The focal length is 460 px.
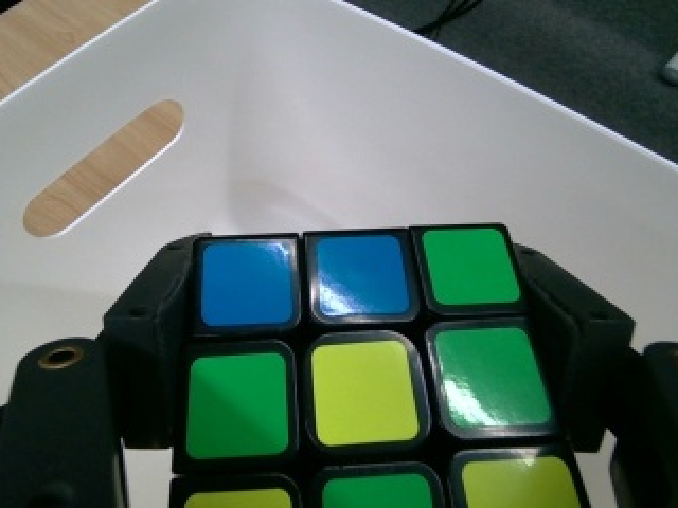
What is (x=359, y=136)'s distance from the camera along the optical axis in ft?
0.687

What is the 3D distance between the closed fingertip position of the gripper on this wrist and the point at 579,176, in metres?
0.091

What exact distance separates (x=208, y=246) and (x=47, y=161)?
119 mm

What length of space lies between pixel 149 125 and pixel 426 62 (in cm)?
23.9

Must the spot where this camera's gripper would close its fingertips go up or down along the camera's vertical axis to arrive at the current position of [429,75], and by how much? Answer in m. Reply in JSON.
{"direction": "up", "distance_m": 0.069}

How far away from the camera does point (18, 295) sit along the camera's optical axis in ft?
0.602

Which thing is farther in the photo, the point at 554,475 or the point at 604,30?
the point at 604,30

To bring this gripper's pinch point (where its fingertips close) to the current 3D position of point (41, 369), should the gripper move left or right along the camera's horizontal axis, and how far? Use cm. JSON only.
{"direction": "left", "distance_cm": 4.3}

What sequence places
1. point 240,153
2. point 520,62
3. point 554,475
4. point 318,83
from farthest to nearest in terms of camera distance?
point 520,62
point 240,153
point 318,83
point 554,475

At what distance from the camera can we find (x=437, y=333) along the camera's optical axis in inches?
3.20

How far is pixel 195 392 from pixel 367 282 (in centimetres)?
3.5

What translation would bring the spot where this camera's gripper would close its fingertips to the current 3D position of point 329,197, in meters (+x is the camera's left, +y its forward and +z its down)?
(0.007, 0.148, -0.038)

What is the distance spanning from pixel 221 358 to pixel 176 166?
0.168 metres

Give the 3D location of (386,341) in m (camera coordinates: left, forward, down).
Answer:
(-0.008, 0.079, 0.015)

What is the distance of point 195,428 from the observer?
0.233ft

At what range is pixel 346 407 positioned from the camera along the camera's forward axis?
0.242 ft

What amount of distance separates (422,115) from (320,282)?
0.374 feet

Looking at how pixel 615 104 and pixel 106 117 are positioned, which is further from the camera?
pixel 615 104

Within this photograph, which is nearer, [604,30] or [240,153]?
[240,153]

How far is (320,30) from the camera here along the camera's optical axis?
0.178 m

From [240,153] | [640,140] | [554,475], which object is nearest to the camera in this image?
[554,475]

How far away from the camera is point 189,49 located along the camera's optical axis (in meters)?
0.187

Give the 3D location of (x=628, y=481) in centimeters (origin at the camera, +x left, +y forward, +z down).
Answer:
(-4.1, 6.9, 3.3)

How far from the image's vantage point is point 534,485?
0.070 m

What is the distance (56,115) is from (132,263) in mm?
92

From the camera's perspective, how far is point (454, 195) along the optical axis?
0.196m

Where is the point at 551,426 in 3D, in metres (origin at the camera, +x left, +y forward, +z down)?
(-0.033, 0.074, 0.027)
